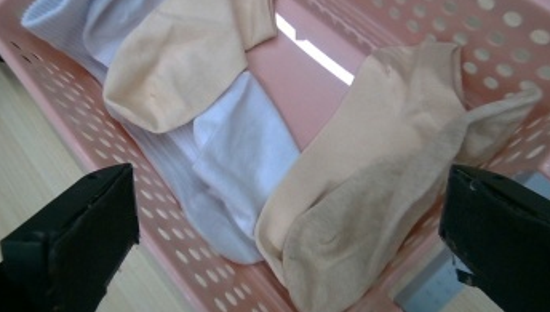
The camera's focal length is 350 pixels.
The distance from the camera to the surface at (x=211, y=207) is 227 mm.
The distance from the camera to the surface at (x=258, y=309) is 194 mm.
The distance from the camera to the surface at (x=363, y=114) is 238 mm.
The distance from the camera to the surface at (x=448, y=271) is 140 mm.
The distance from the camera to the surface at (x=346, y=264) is 207 mm.
